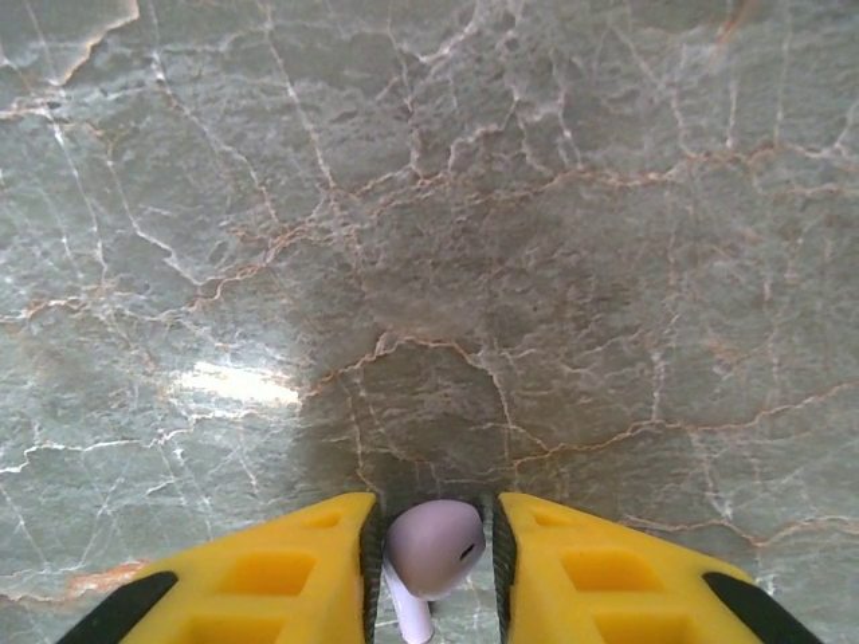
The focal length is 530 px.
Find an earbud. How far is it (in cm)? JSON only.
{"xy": [434, 542], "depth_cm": 8.5}
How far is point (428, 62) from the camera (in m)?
0.069
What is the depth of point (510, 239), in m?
0.076
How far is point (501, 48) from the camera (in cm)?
6.8
